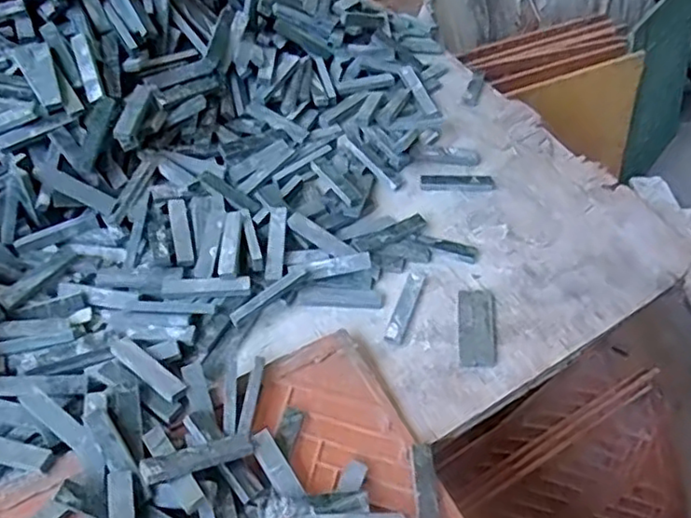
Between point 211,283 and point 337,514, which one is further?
point 211,283

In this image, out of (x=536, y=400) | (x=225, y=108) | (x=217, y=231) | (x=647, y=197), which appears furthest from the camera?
(x=647, y=197)

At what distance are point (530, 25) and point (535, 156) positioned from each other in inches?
18.60

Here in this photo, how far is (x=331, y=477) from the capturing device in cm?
40.1

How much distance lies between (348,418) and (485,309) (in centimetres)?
13.2

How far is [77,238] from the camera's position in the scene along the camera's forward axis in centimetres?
50.9

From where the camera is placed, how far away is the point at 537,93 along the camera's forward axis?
3.288 ft

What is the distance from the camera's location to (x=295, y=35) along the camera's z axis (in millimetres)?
624

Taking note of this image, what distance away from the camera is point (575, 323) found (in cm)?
47.2

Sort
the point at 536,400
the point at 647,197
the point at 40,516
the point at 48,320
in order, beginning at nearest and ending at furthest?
the point at 40,516
the point at 48,320
the point at 536,400
the point at 647,197

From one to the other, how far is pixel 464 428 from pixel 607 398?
31.0cm

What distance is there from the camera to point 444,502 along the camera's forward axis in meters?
0.393

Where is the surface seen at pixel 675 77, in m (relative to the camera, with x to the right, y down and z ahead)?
(0.596, -0.328, 1.171)

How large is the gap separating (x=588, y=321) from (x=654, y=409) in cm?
30.4

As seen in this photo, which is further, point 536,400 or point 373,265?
point 536,400

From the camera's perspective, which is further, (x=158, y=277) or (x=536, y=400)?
(x=536, y=400)

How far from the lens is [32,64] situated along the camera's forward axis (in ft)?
1.652

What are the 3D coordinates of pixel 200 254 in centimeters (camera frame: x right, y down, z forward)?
(-10.9, -0.3, 48.8)

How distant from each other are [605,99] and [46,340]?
2.824 feet

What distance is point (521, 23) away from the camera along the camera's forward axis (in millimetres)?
967

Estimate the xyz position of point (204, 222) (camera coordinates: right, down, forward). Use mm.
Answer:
(-110, -29, 506)

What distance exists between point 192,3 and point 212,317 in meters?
0.297

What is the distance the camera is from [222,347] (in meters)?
0.461
